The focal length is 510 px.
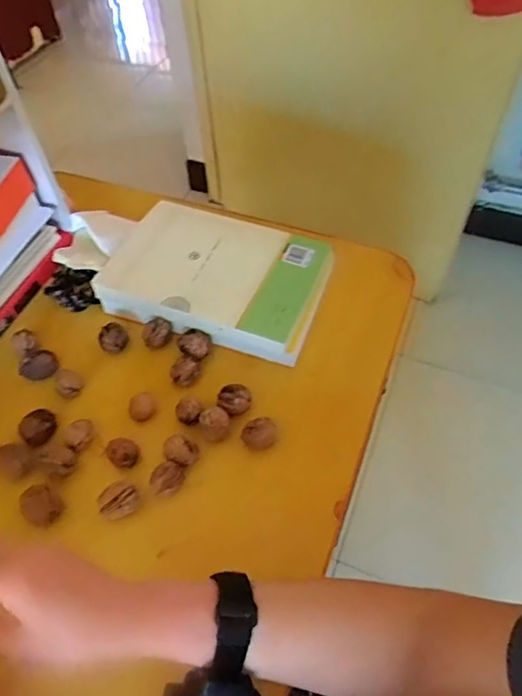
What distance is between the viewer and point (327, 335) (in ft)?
1.911

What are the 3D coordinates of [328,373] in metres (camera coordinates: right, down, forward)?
(0.074, 0.028, 0.559)

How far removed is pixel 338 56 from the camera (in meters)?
1.320

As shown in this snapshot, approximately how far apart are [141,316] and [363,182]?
1.233m

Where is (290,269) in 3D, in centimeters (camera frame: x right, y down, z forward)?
(3.4, -9.1, 59.4)

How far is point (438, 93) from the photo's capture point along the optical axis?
1218 mm

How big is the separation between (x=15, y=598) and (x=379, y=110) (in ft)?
4.628

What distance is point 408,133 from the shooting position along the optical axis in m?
1.388

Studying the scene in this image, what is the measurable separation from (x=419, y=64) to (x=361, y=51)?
0.164 meters

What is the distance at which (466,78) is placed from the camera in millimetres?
1125

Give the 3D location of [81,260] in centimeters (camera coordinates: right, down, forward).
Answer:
(-22.0, -10.7, 62.9)

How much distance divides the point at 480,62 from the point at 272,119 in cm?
66.9

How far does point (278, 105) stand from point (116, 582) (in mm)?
1482

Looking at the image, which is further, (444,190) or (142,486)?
(444,190)

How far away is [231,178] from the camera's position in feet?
5.849

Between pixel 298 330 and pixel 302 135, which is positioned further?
pixel 302 135

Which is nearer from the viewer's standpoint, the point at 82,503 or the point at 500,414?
the point at 82,503

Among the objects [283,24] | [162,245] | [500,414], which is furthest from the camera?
[500,414]

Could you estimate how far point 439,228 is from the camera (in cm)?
161.5

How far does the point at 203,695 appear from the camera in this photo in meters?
0.319

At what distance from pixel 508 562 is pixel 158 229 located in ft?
4.378

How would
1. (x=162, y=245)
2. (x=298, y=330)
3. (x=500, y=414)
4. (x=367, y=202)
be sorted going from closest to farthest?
1. (x=298, y=330)
2. (x=162, y=245)
3. (x=500, y=414)
4. (x=367, y=202)

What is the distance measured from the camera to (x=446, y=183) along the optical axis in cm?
145.5
